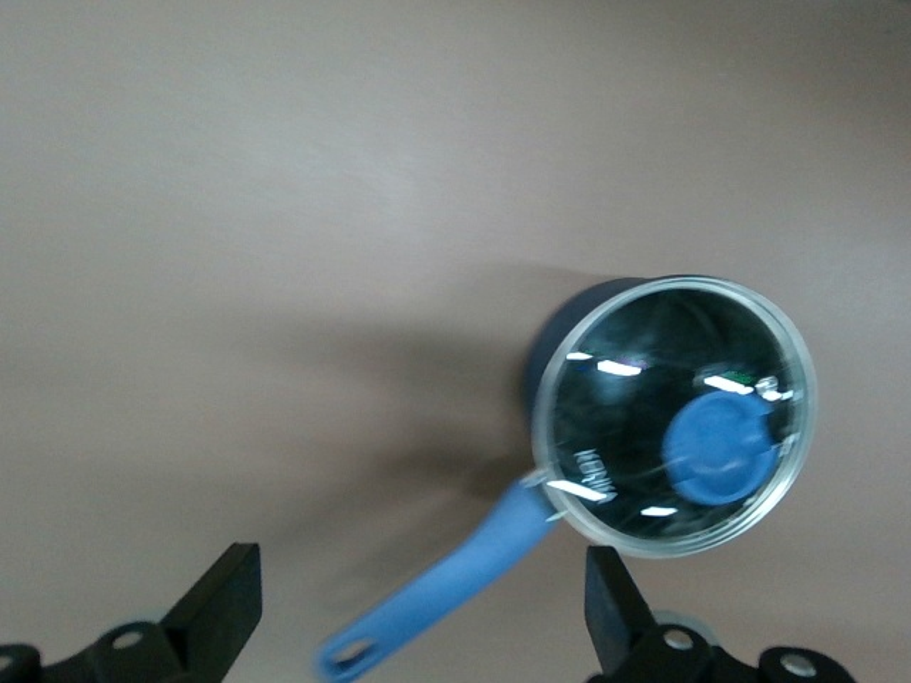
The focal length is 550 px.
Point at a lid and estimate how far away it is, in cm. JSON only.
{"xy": [675, 401], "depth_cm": 29.5}
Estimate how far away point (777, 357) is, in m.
0.335
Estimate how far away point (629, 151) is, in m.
0.379
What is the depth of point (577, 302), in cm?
37.1
